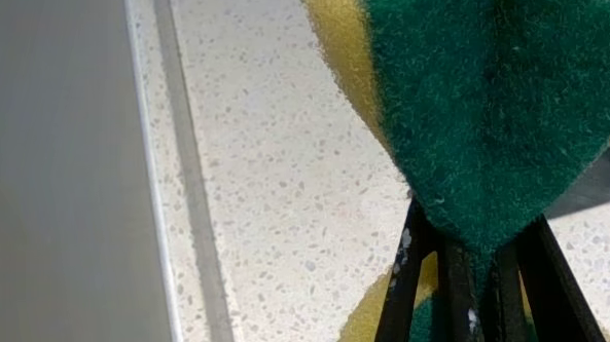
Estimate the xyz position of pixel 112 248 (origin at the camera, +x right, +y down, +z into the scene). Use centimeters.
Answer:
(-7.4, 3.1, 27.5)

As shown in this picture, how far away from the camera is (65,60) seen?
30.2cm

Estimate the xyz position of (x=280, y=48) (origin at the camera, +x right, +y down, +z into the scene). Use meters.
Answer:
(-0.013, -0.075, 0.433)

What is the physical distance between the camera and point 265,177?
1.252 ft

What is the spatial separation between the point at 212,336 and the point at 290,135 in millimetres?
138

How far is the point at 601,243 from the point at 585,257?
11mm

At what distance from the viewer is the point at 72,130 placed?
11.16 inches

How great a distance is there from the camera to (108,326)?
0.247m

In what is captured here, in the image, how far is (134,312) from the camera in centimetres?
26.9

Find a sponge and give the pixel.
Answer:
[498,66]

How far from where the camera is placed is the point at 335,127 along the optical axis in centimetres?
39.0

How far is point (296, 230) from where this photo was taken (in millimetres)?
359

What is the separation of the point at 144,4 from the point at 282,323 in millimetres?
203

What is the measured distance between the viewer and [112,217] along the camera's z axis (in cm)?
28.6
